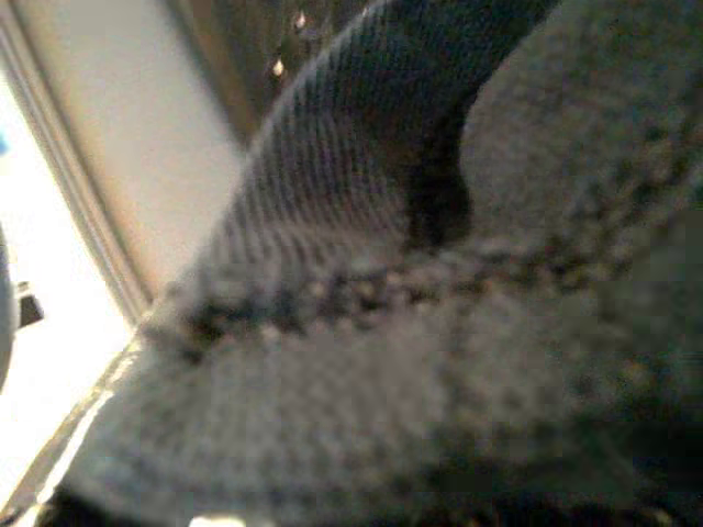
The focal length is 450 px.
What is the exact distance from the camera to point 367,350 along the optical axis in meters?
0.067

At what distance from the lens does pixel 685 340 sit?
0.054 metres

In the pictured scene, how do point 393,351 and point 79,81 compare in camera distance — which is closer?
point 393,351

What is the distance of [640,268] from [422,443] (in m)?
0.038

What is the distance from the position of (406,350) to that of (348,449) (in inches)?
0.63

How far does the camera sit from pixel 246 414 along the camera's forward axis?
0.064m

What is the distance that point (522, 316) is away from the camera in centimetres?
6.4

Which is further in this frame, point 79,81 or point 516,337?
point 79,81

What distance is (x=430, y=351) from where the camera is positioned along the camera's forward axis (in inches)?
2.52

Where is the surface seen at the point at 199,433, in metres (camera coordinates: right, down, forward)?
(-0.022, 0.025, 0.064)

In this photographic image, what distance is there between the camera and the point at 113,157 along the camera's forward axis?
0.166 meters

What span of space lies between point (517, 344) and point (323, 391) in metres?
0.028

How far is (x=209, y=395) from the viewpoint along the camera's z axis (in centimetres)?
6.7

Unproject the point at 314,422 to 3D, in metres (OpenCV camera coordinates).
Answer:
(-0.006, 0.022, 0.061)

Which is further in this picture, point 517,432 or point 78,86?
point 78,86

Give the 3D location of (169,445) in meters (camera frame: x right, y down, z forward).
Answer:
(-0.027, 0.027, 0.063)

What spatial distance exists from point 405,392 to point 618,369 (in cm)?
2.8

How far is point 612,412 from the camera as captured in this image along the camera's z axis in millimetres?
55

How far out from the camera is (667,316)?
5.8cm

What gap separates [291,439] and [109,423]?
29mm
